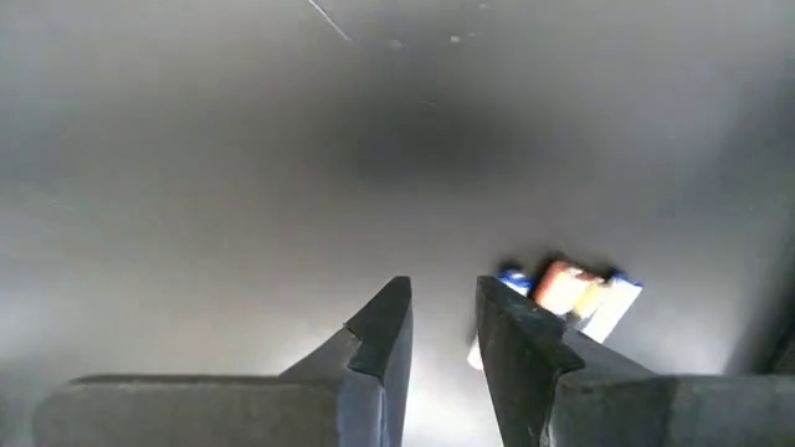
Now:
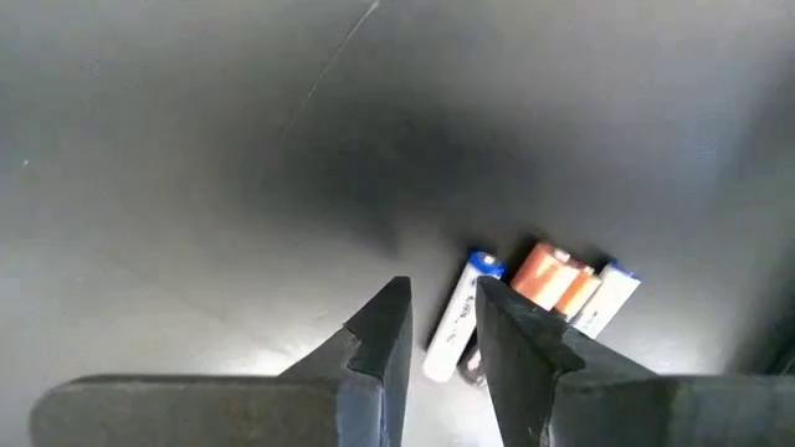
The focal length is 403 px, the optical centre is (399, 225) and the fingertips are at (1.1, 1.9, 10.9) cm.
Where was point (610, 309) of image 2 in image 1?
[616, 314]
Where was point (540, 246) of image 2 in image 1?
[558, 261]
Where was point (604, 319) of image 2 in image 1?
[611, 324]
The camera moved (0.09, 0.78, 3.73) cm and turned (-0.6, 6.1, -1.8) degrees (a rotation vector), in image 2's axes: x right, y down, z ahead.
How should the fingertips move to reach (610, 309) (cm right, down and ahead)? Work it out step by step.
In image 1: (616, 314)
Lens distortion: small
Corrected for the turn = (616, 314) rotated by (0.6, -6.1, 1.8) degrees = (560, 311)
Parallax in x = 560 - 610 = -50 px
Pixels from centre = 560 - 399 = 161 px
Depth = (focal length * move right - pixels from centre * move ahead) / parallax = (403 * 0.09 - 161 * 3.73) / (-50) = (36.27 - 600.53) / (-50) = -564.26 / (-50) = 11.3 cm
Right of the camera = (x - centre x) * depth / focal length = (610 - 399) * 11.3 / 403 = 5.9 cm
Down from the camera = (y - centre y) * depth / focal length = (309 - 225) * 11.3 / 403 = 2.4 cm
Offset = (right, down, depth) - fingertips = (5.9, 2.4, 11.3) - (1.1, 1.9, 10.9) = (4.8, 0.5, 0.4) cm
Between the fingers? maybe
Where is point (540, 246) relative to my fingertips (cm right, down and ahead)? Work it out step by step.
In image 1: (558, 261)
Lens distortion: small
Corrected for the turn = (558, 261) rotated by (0.6, -6.1, 1.8) degrees = (509, 260)
Parallax in x = 509 - 540 = -31 px
Pixels from centre = 509 - 399 = 110 px
Depth = (focal length * move right - pixels from centre * move ahead) / parallax = (403 * 0.09 - 110 * 3.73) / (-31) = (36.27 - 410.3) / (-31) = -374.03 / (-31) = 12.1 cm
Right of the camera = (x - centre x) * depth / focal length = (540 - 399) * 12.1 / 403 = 4.2 cm
Down from the camera = (y - centre y) * depth / focal length = (246 - 225) * 12.1 / 403 = 0.6 cm
Offset = (right, down, depth) - fingertips = (4.2, 0.6, 12.1) - (1.1, 1.9, 10.9) = (3.1, -1.3, 1.2) cm
Between the fingers? no
